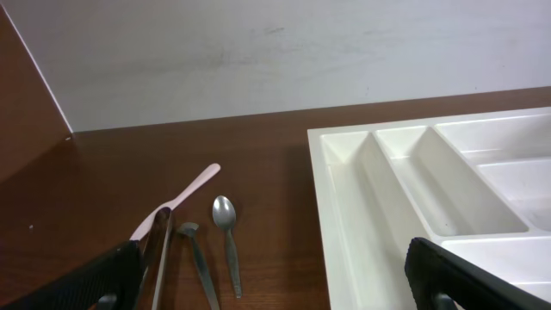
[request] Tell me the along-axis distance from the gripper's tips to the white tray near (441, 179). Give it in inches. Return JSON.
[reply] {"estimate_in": 9.4}
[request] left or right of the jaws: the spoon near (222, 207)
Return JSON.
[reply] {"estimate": "left"}
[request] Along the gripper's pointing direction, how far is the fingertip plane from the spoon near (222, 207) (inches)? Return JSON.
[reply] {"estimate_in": 7.9}
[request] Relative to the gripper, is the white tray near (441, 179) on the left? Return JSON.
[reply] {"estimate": false}
